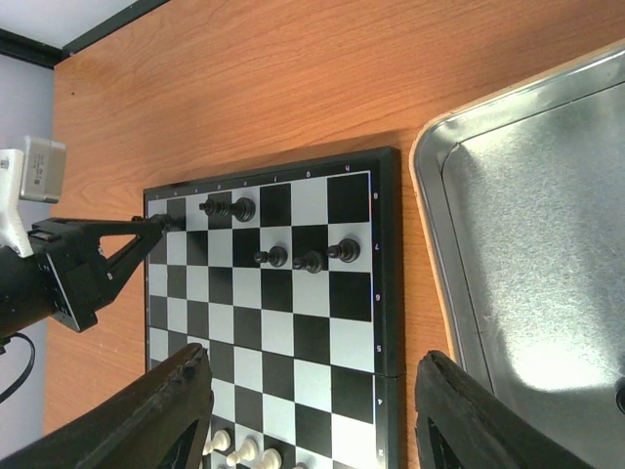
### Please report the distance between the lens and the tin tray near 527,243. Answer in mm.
202

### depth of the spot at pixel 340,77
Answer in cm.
27.4

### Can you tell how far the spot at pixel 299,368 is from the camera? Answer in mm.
273

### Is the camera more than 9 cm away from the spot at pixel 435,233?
Yes

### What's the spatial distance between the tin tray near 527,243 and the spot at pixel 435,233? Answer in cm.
5.7

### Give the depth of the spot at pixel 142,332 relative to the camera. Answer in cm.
42.7

